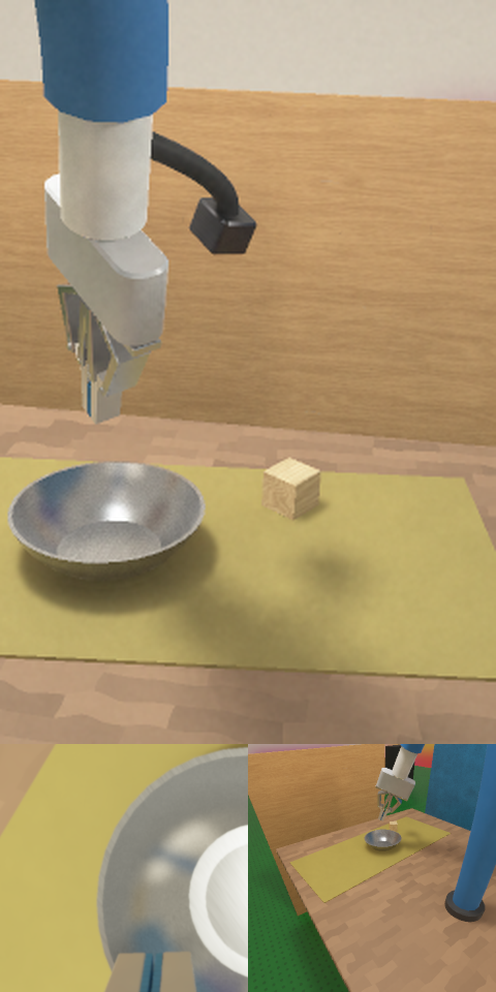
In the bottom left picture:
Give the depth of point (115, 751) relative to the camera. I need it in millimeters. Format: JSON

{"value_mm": 260}

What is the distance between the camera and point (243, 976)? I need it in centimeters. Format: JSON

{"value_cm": 23.9}

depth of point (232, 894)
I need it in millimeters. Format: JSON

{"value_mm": 237}

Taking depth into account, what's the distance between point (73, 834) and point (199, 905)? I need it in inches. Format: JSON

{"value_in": 3.2}

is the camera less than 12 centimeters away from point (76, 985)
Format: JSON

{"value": false}

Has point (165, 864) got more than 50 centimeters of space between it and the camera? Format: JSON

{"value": false}

